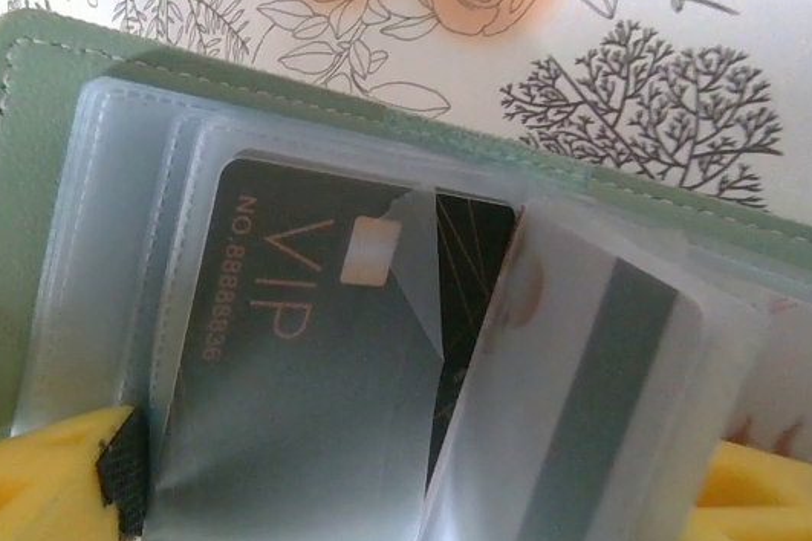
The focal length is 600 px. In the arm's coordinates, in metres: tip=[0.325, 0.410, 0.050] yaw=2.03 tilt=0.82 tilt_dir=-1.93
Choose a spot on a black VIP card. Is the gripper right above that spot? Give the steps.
Black VIP card: at (302, 343)
Going straight down, the gripper lands at: (342, 431)
Gap right in the picture ~ 0.007 m (as if seen from straight overhead; perspective puts the point's pixel left of the landing spot)
Gap up in the picture ~ 0.016 m
Picture right, in the arm's axes = (cos(yaw), sin(yaw)) = (cos(2.03), sin(2.03)) = (-0.443, 0.896)
Picture up, in the arm's axes = (-sin(yaw), cos(yaw)) = (-0.896, -0.443)
Move = gap right * picture right + gap up * picture up = 0.007 * (-0.443, 0.896) + 0.016 * (-0.896, -0.443) = (-0.017, -0.001) m
New position = tip + move = (0.325, 0.410) + (-0.017, -0.001) = (0.308, 0.409) m
Distance to move = sqrt((-0.017)**2 + (-0.001)**2) = 0.017 m
Lined up (within 0.02 m)? 0.017 < 0.02, so yes
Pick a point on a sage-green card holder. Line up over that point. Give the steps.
Sage-green card holder: at (34, 129)
Going straight down, the gripper lands at: (342, 431)
Gap right in the picture ~ -0.015 m
Gap up in the picture ~ 0.043 m
Picture right, in the arm's axes = (cos(yaw), sin(yaw)) = (cos(2.03), sin(2.03)) = (-0.443, 0.896)
Picture up, in the arm's axes = (-sin(yaw), cos(yaw)) = (-0.896, -0.443)
Move = gap right * picture right + gap up * picture up = -0.015 * (-0.443, 0.896) + 0.043 * (-0.896, -0.443) = (-0.032, -0.032) m
New position = tip + move = (0.325, 0.410) + (-0.032, -0.032) = (0.293, 0.378) m
Distance to move = sqrt((-0.032)**2 + (-0.032)**2) = 0.045 m
Already lined up (within 0.02 m)? 0.045 >= 0.02, so no
